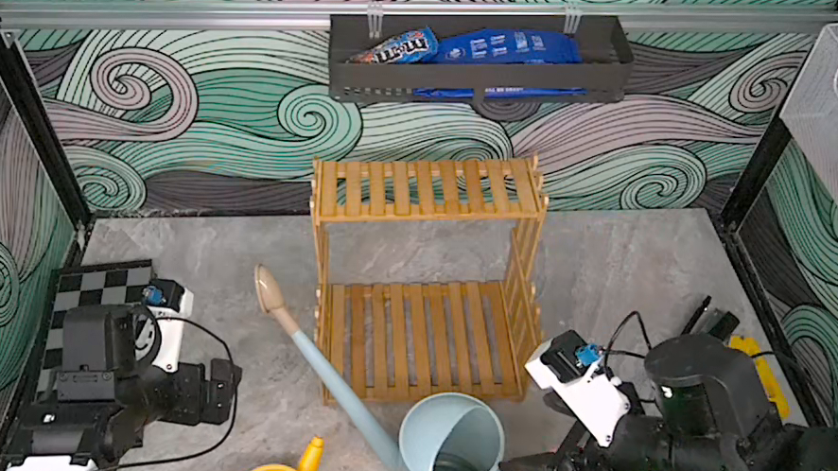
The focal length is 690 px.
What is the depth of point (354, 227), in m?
1.214
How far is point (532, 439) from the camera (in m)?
0.963
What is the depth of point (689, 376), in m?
0.478
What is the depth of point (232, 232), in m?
1.218
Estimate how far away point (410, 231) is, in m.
1.217
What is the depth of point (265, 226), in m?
1.222
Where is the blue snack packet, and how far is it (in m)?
(559, 46), 0.940 m
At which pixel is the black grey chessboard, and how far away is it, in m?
(121, 285), 1.088 m
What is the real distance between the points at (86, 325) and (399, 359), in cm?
52.9
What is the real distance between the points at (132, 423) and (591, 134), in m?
0.877
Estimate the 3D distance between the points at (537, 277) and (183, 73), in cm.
65.9
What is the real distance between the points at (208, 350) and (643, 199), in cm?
81.2
